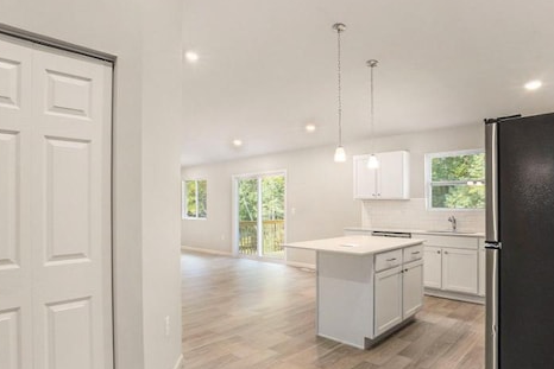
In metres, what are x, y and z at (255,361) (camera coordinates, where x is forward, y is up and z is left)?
(2.76, -1.47, 0.18)

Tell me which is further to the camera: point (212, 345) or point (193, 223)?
point (193, 223)

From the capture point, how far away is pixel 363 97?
4.67 m

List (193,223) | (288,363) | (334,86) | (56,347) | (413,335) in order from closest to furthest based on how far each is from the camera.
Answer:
(56,347)
(288,363)
(413,335)
(334,86)
(193,223)

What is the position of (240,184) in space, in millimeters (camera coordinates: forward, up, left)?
(8966, -23, 949)

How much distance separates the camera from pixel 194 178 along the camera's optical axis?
400 inches

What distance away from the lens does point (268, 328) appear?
11.6ft

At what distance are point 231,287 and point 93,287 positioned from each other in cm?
378

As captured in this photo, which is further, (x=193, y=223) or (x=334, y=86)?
(x=193, y=223)

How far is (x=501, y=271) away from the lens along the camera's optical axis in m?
1.56

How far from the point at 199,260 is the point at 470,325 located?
5.84 metres

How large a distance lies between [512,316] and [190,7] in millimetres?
2845

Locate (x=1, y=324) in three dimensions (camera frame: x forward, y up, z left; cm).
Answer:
(144, -62, 121)

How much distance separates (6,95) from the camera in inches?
59.3

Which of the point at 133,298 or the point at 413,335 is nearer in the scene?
the point at 133,298

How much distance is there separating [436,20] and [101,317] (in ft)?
10.2

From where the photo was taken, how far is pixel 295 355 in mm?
2891

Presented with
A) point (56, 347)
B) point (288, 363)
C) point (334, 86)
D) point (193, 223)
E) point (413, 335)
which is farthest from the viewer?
point (193, 223)

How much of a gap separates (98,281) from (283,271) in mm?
5360

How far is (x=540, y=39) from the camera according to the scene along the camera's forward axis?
10.1 ft

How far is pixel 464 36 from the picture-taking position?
3.06 metres

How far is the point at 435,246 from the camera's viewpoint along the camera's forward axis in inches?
195

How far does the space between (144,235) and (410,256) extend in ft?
9.26
